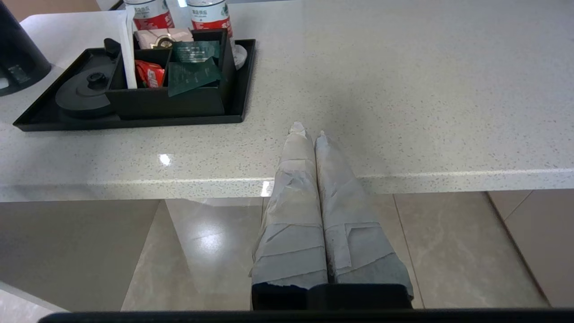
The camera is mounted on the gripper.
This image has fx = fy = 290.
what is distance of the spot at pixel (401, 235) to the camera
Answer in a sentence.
From the lens, the spot at pixel (401, 235) is about 124.7 cm away.

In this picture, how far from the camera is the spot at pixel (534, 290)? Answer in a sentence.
Along the camera's viewing axis, the spot at pixel (534, 290) is 109.5 cm out.

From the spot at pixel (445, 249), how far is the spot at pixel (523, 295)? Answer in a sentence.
As the crow flies, the spot at pixel (445, 249) to the spot at pixel (523, 295) is 29.6 cm.

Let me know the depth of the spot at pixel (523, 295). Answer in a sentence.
Judging by eye, the spot at pixel (523, 295) is 108.5 cm from the camera.

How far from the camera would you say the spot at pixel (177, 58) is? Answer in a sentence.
The distance from the camera to the spot at pixel (177, 58) is 40.2 cm.

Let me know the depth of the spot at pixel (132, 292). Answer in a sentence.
The spot at pixel (132, 292) appears at a camera distance of 117.1 cm.

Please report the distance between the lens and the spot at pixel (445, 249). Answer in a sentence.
From where the picture was taken, the spot at pixel (445, 249) is about 121.8 cm away.

